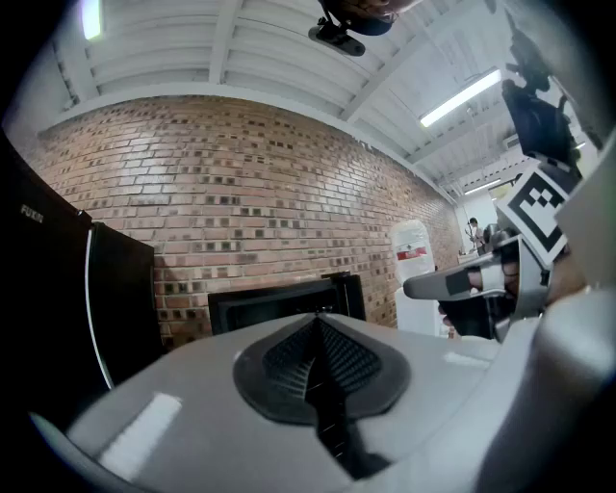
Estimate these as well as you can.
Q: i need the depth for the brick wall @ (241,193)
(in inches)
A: around 27.9 in
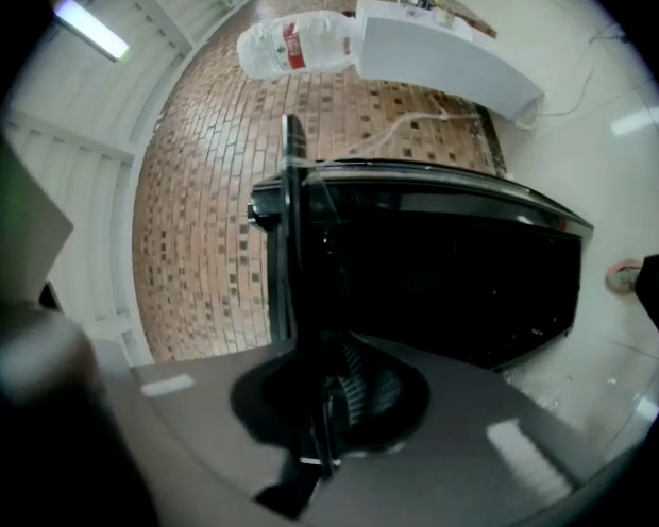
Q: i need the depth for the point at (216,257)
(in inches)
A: around 25.9 in
